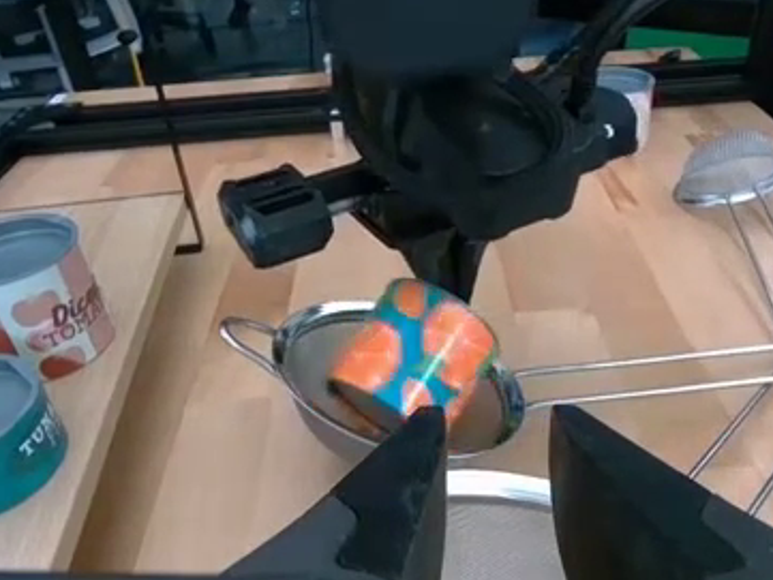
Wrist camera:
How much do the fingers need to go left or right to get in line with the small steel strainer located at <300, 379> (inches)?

Roughly 2.6 inches left for the small steel strainer located at <300, 379>.

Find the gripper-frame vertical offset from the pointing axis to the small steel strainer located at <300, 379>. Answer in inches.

The up/down move of the end effector in its own frame that lines it up with the small steel strainer located at <300, 379> is 2.9 inches down.

